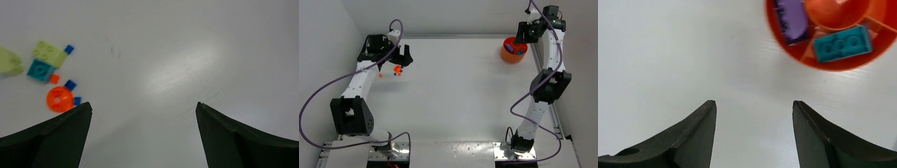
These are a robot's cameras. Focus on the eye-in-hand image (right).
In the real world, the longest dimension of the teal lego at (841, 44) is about 6.4 cm.
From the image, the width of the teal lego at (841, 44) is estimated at 3.2 cm.
